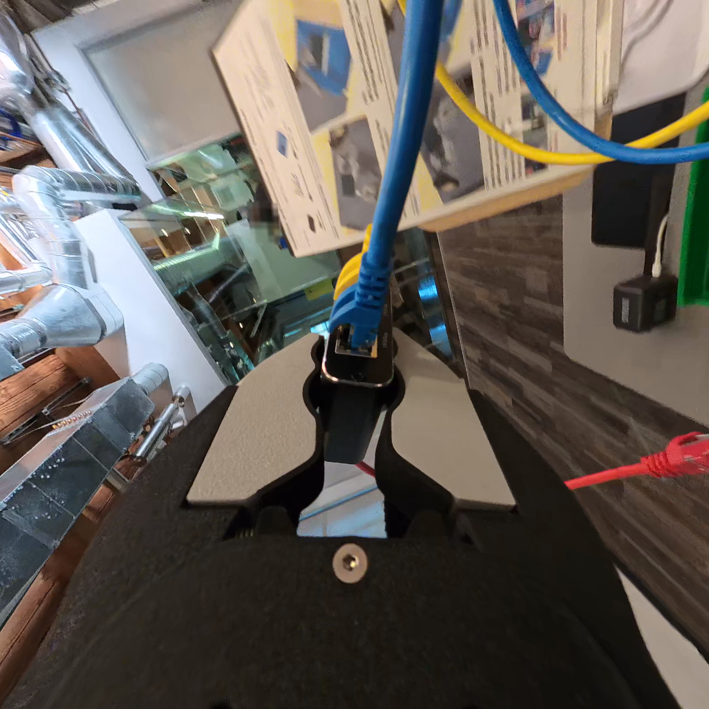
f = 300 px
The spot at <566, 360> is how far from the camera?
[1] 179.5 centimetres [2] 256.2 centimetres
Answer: 1
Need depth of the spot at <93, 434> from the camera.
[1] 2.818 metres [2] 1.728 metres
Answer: 2
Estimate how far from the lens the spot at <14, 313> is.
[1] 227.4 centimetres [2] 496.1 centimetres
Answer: 1
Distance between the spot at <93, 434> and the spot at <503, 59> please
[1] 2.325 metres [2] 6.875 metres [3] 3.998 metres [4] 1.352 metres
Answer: 1
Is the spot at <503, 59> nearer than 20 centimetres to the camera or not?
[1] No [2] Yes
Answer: 1
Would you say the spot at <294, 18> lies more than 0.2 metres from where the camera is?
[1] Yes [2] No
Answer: 1
